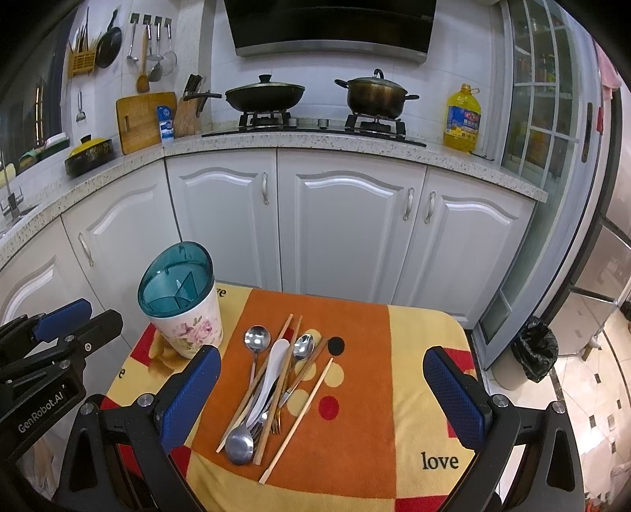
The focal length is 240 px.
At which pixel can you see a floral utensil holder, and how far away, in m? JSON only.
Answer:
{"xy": [189, 323], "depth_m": 0.281}

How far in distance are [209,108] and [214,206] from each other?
2.426 feet

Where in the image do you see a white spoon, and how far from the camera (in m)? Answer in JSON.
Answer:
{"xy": [272, 374], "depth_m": 0.306}

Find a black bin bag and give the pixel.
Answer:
(534, 349)

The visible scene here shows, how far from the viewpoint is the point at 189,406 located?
0.08 m

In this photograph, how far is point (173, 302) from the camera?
30.0 centimetres

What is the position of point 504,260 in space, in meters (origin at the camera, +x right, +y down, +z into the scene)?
(0.709, -0.075, 0.718)

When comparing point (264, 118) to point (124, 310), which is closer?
point (124, 310)

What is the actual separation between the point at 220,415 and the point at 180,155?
0.82 meters

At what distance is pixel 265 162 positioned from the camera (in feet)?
2.20

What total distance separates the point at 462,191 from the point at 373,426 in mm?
686

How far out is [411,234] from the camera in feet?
2.44

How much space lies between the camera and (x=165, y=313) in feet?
0.85

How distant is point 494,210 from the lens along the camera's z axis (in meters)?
0.62

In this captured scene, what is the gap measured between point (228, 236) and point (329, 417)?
0.77 m

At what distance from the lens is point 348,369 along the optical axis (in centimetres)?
34.2

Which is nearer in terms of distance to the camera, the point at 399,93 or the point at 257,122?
the point at 399,93

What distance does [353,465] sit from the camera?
0.23 metres

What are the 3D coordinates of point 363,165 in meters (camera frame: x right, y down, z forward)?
(0.131, -0.330, 0.633)

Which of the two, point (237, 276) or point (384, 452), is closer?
point (384, 452)
